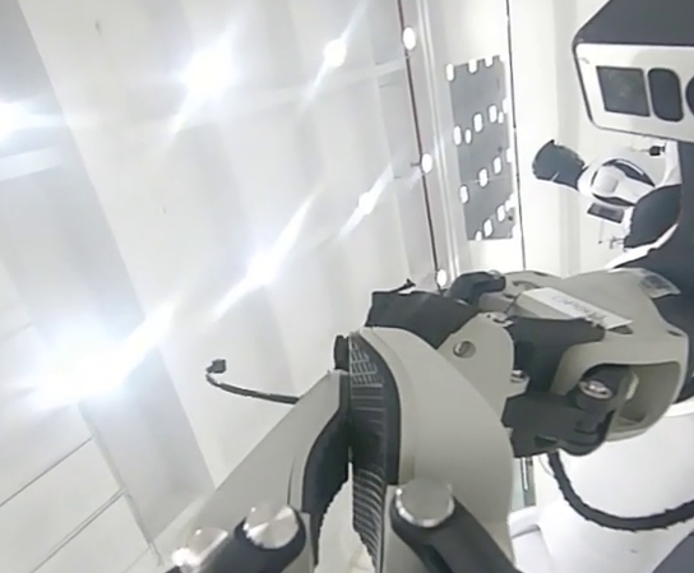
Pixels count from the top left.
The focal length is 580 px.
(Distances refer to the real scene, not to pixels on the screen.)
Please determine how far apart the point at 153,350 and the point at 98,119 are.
Roughly 1.61m in a straight line.

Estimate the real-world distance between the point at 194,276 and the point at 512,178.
3.69m

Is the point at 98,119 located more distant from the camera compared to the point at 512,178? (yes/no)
no

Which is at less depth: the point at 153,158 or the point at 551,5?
The point at 153,158 is nearer the lens.

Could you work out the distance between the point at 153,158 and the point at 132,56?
0.67m or so.

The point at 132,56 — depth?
Looks like 4.17m.

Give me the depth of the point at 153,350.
About 4.18m from the camera.

